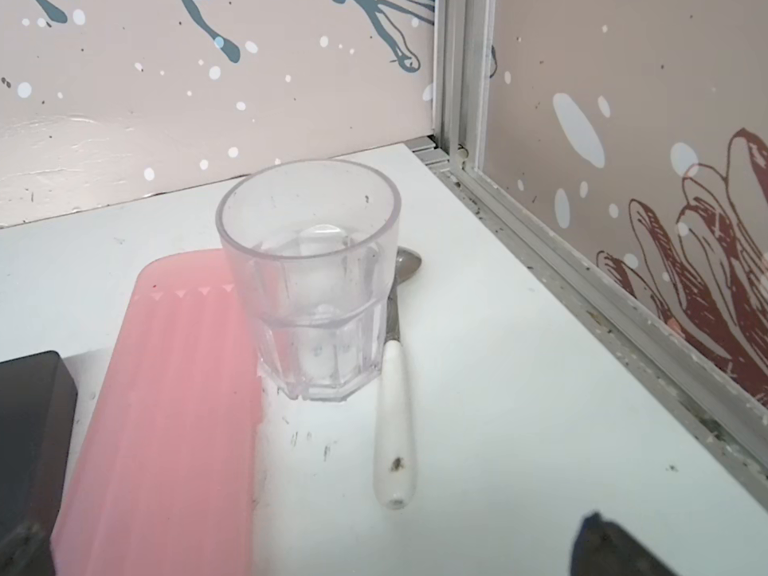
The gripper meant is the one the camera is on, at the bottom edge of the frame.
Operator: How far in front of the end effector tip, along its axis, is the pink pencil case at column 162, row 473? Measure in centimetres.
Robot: That'd be 11.2 cm.
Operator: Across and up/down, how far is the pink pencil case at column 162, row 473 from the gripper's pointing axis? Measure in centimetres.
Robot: Move the gripper 6.9 cm left and 10.8 cm down.
